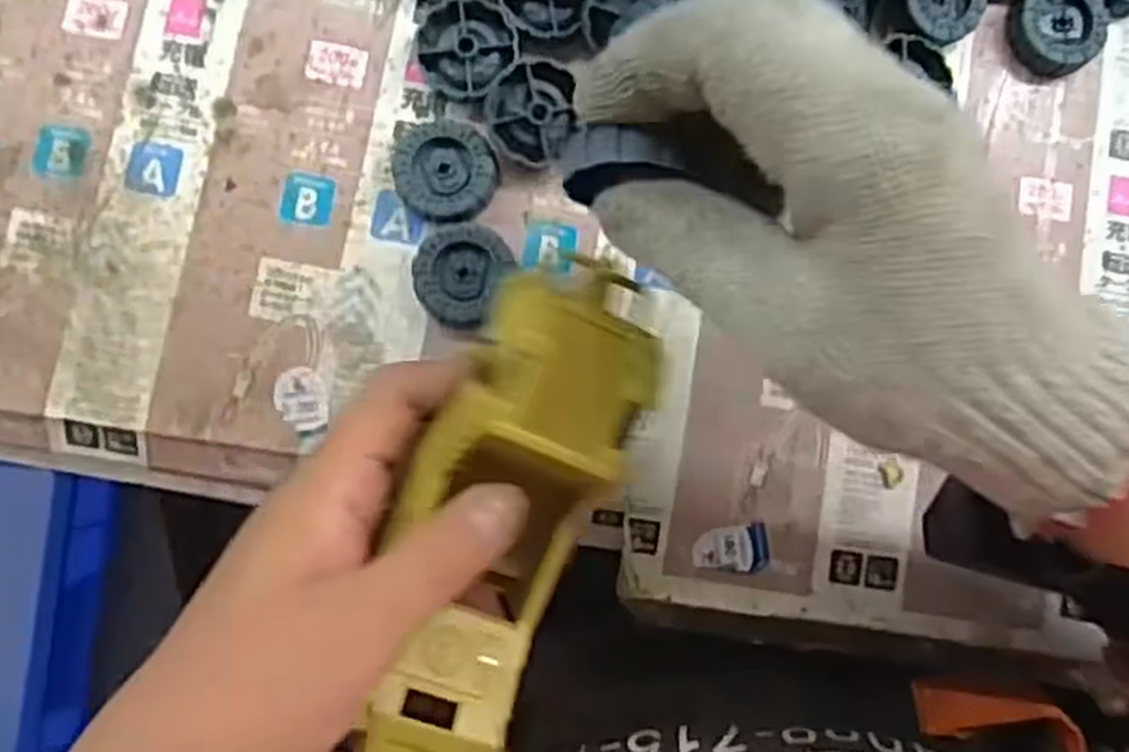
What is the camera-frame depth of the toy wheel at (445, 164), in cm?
36.0
